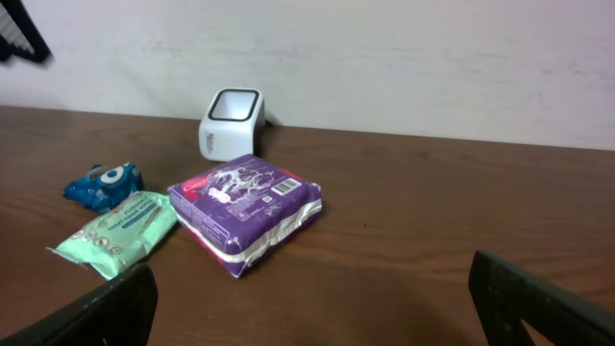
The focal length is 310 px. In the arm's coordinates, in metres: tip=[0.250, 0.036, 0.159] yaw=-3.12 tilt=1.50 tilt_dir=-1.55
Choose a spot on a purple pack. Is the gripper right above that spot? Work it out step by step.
Purple pack: at (244, 205)
Where the gripper would land: below the picture
Error right in the picture ≈ -0.061 m
Error up in the picture ≈ 0.187 m
Picture right, in the arm's axes = (cos(yaw), sin(yaw)) = (cos(-3.12), sin(-3.12)) = (-1.000, -0.022)
Picture up, in the arm's axes = (-sin(yaw), cos(yaw)) = (0.022, -1.000)
Move = error right × picture right + error up × picture up = -0.061 × (-1.000, -0.022) + 0.187 × (0.022, -1.000) = (0.065, -0.186) m
New position = tip + move = (0.250, 0.036) + (0.065, -0.186) = (0.315, -0.150) m
Distance to move = √(0.065² + (-0.186)²) = 0.197 m
Lined up (within 0.02 m)? 0.197 ≥ 0.02, so no
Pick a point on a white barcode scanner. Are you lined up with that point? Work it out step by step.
White barcode scanner: at (232, 126)
Where the gripper would land: below the picture
Error right in the picture ≈ -0.113 m
Error up in the picture ≈ 0.376 m
Picture right, in the arm's axes = (cos(yaw), sin(yaw)) = (cos(-3.12), sin(-3.12)) = (-1.000, -0.022)
Picture up, in the arm's axes = (-sin(yaw), cos(yaw)) = (0.022, -1.000)
Move = error right × picture right + error up × picture up = -0.113 × (-1.000, -0.022) + 0.376 × (0.022, -1.000) = (0.121, -0.374) m
New position = tip + move = (0.250, 0.036) + (0.121, -0.374) = (0.371, -0.338) m
Distance to move = √(0.121² + (-0.374)²) = 0.393 m
Lined up (within 0.02 m)? 0.393 ≥ 0.02, so no
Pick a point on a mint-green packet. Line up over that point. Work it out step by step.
Mint-green packet: at (120, 235)
Where the gripper would land: below the picture
Error right in the picture ≈ -0.186 m
Error up in the picture ≈ 0.173 m
Picture right, in the arm's axes = (cos(yaw), sin(yaw)) = (cos(-3.12), sin(-3.12)) = (-1.000, -0.022)
Picture up, in the arm's axes = (-sin(yaw), cos(yaw)) = (0.022, -1.000)
Move = error right × picture right + error up × picture up = -0.186 × (-1.000, -0.022) + 0.173 × (0.022, -1.000) = (0.190, -0.169) m
New position = tip + move = (0.250, 0.036) + (0.190, -0.169) = (0.440, -0.133) m
Distance to move = √(0.190² + (-0.169)²) = 0.254 m
Lined up before moving (within 0.02 m)? 0.254 ≥ 0.02, so no
